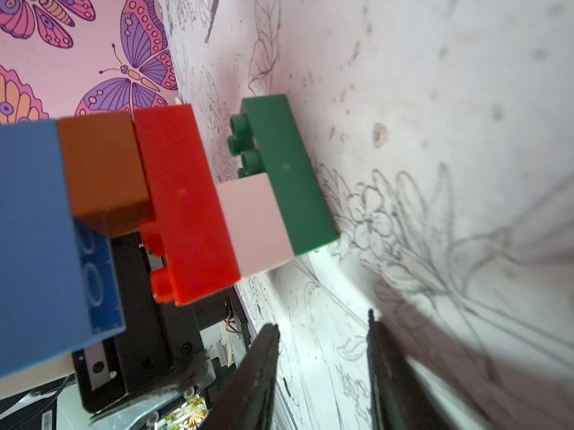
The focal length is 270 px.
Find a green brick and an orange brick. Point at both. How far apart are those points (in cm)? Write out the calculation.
Green brick: at (272, 153), depth ≈ 10.7 cm
Orange brick: at (110, 201), depth ≈ 8.3 cm
Difference across the image ≈ 4.8 cm
Depth difference = 10.7 − 8.3 = 2.4 cm
Straight-line distance = √(difference across the image² + depth difference²) = √(4.8² + 2.4²) = 5.4 cm
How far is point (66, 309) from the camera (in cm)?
7.1
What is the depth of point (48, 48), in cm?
51.2
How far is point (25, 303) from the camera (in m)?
0.07
